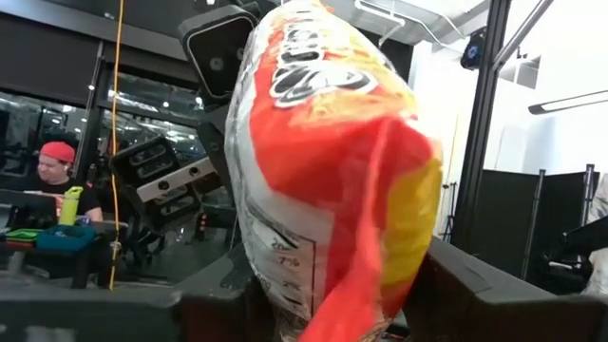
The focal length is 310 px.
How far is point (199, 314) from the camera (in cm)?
4.2
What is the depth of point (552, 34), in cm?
293.5
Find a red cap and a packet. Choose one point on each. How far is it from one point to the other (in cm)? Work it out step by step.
Red cap: pixel (58, 151), depth ≈ 186.3 cm
Packet: pixel (323, 171), depth ≈ 5.3 cm
Difference across the image ≈ 153.0 cm
Depth difference = 186.3 - 5.3 = 181.0 cm
Distance = √(difference across the image² + depth difference²) = √(153.0² + 181.0²) = 237.0 cm
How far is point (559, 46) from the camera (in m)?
2.864
